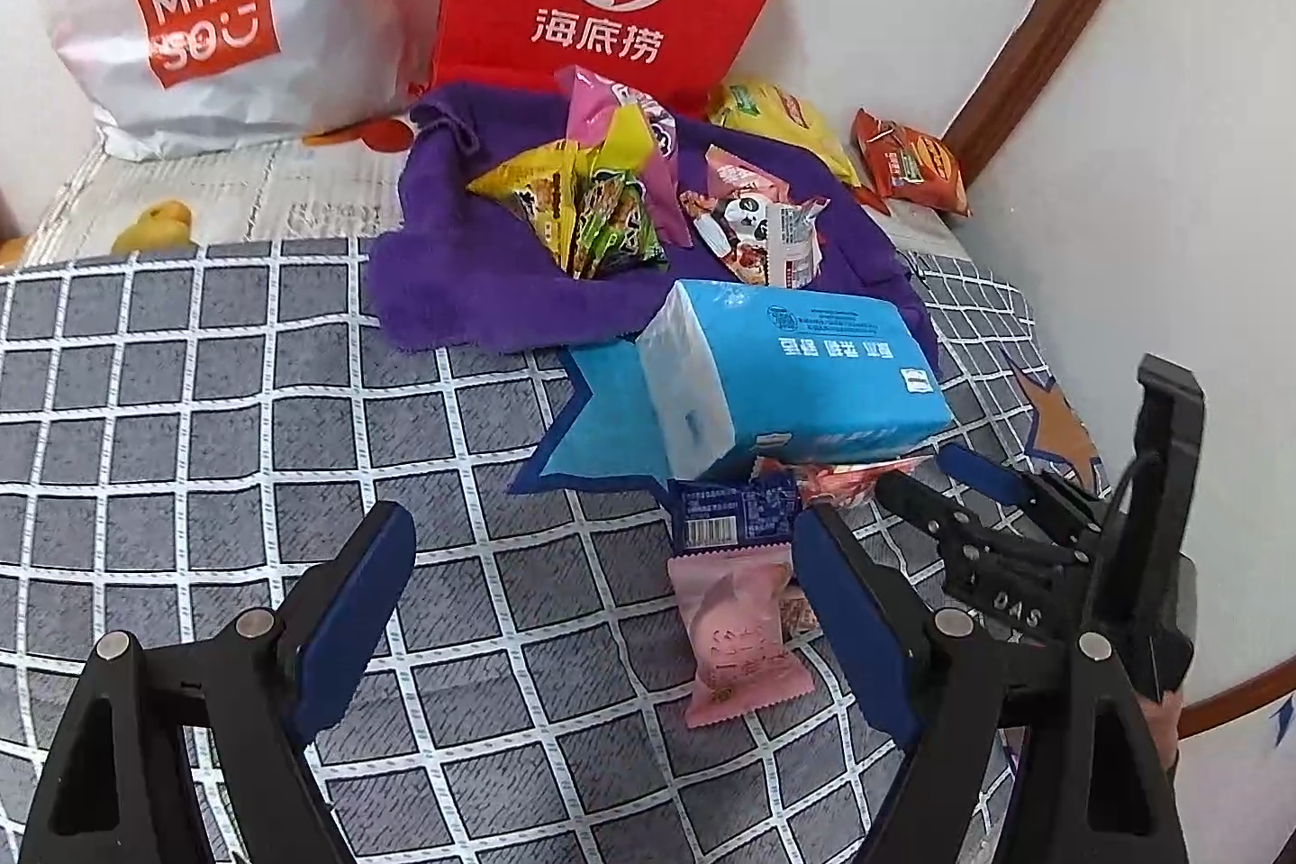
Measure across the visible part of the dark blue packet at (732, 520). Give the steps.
True size ≈ 2.8 cm
Edge pixels: (728, 484), (736, 551)
Apparent size = √((736 − 728)² + (551 − 484)²) = 67 px
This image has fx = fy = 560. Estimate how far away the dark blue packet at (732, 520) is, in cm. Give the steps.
Distance from the camera = focal length × true size ÷ apparent size = 560 × 2.8 ÷ 67 = 23.4 cm
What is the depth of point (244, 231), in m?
0.264
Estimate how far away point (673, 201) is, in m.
0.323
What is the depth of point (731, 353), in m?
0.232
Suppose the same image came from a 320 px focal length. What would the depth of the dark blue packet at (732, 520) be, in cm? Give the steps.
Distance from the camera = focal length × true size ÷ apparent size = 320 × 2.8 ÷ 67 = 13.4 cm
